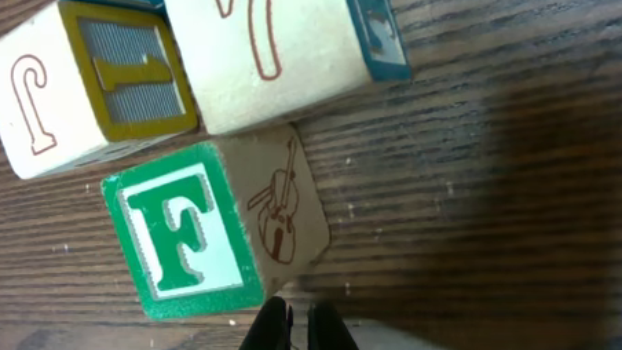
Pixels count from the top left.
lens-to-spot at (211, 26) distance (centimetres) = 7.1
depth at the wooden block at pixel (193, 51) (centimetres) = 7.3
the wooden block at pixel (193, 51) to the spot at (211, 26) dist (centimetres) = 0.5
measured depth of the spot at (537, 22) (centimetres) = 7.9
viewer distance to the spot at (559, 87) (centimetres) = 7.9
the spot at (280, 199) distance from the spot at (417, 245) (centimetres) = 3.2
